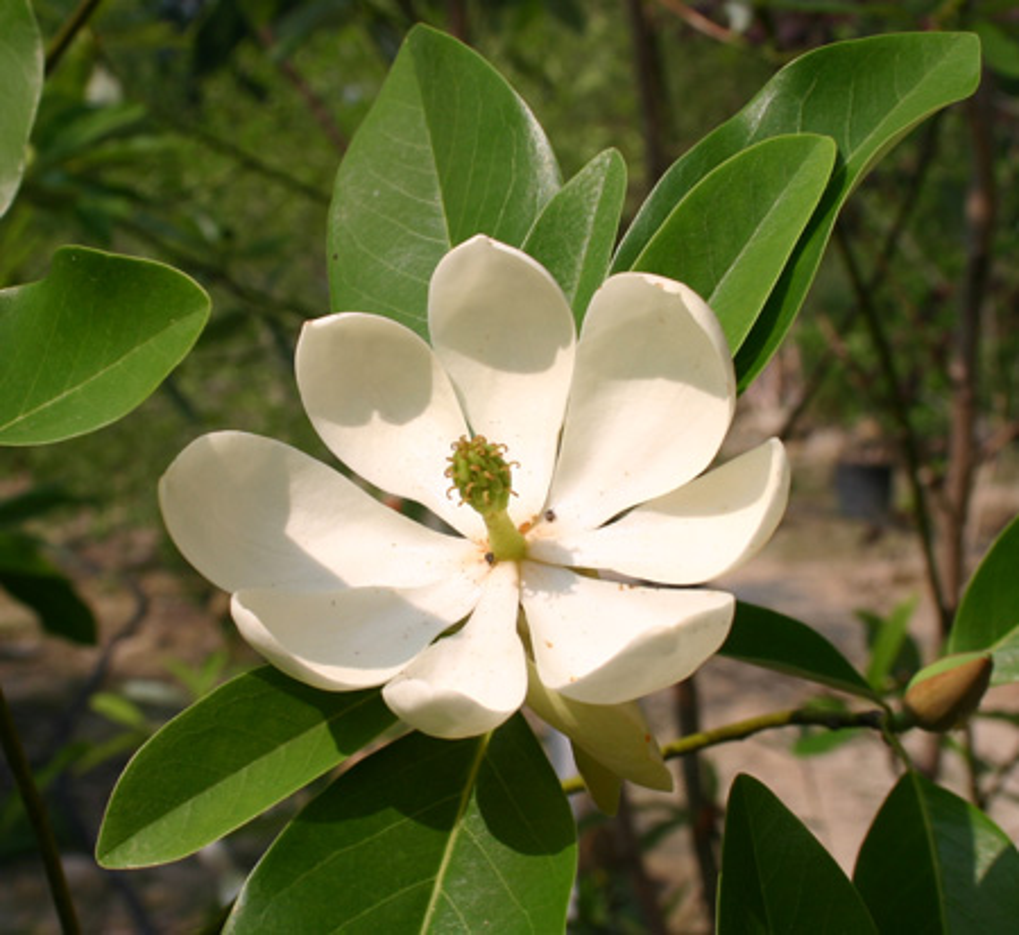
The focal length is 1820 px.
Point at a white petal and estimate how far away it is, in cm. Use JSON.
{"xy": [293, 521], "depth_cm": 24.6}
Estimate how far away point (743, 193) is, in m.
0.233
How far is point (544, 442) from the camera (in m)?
0.260
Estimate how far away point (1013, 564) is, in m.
0.248
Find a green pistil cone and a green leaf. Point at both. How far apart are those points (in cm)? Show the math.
Green pistil cone: pixel (487, 492), depth ≈ 25.0 cm
Green leaf: pixel (832, 109), depth ≈ 23.9 cm
Offset in the image plane ≈ 6.8 cm
Depth offset = 25.0 - 23.9 = 1.1 cm
Straight-line distance = √(offset in the image plane² + depth offset²) = √(6.8² + 1.1²) = 6.9 cm
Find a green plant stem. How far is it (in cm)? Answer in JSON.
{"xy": [771, 723], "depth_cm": 23.5}
